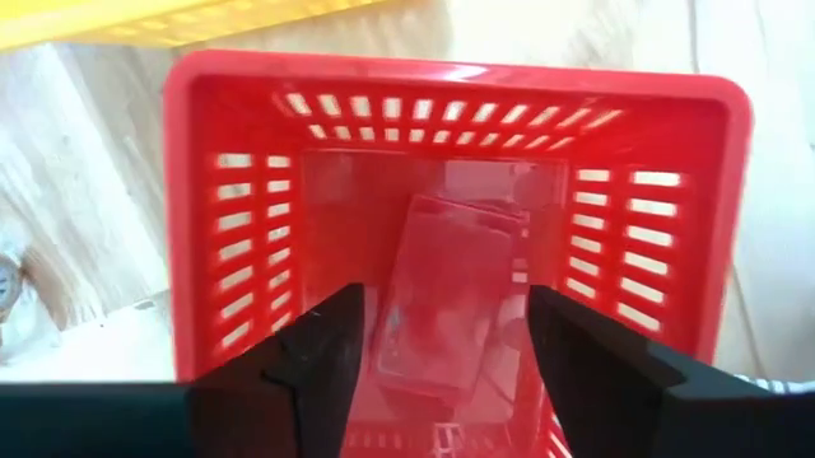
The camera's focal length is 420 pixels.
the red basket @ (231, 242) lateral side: Left.
